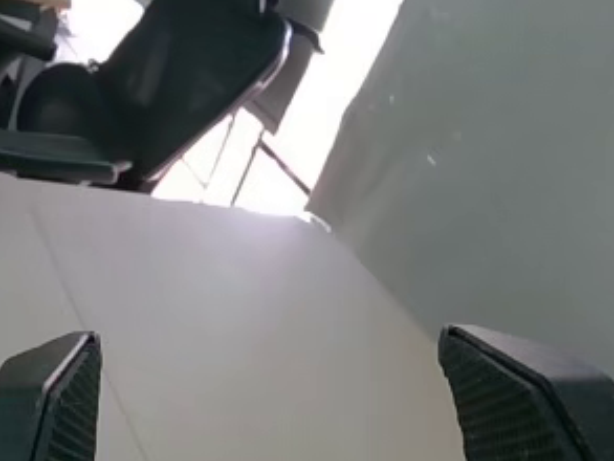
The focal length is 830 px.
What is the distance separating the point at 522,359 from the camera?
9.0cm

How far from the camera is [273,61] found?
122.1 centimetres

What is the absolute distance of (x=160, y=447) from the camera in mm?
556

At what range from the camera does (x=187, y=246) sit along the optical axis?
84.9 cm

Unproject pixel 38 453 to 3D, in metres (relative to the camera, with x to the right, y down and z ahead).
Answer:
(-0.024, 0.020, 0.070)

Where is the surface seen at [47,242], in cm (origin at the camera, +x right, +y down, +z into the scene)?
(-23.5, 1.1, 72.9)

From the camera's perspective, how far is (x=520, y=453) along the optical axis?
0.276 ft

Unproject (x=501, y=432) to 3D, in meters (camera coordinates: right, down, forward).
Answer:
(0.020, 0.021, 0.090)

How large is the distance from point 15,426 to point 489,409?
1.99 inches

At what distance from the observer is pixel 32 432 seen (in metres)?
0.072

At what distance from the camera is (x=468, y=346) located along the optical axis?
0.329 ft

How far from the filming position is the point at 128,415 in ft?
1.871

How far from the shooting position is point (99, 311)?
670 mm
